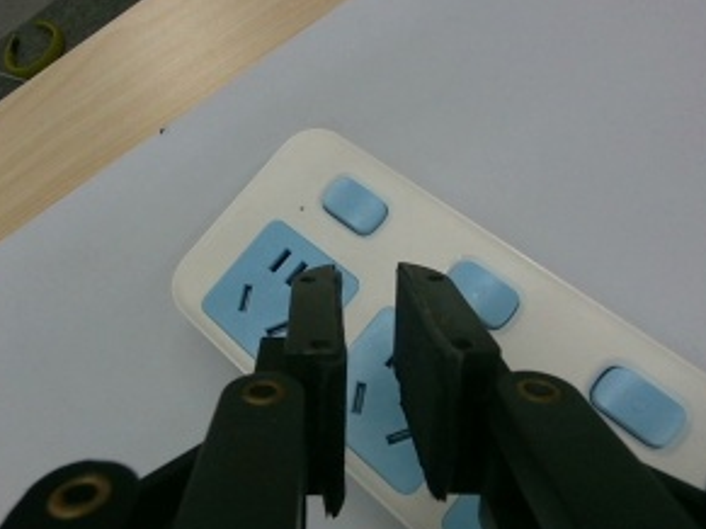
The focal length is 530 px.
The distance between the lens and the surface at (132, 105) is 9.7 in.
distance from the surface at (188, 333) to the surface at (132, 105) is roughly 5.1 in
A straight line from the surface at (374, 44) to the surface at (379, 15) would be 0.5 in long.
The Euclidean distance from the surface at (670, 78) to the surface at (326, 202) measures 4.8 in.
From the viewpoint of this photo, the surface at (379, 15) is 8.1 in away.
The range from the camera to the surface at (670, 25) is 7.2 in.
